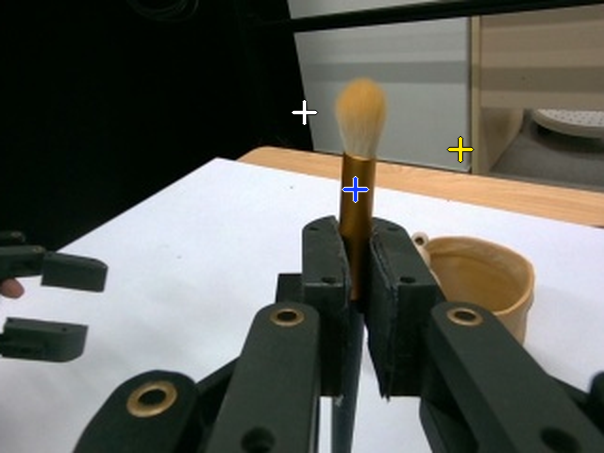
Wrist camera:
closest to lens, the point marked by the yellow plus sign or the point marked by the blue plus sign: The point marked by the blue plus sign.
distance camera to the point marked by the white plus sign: 67 inches.
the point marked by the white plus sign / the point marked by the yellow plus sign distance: 25 inches.
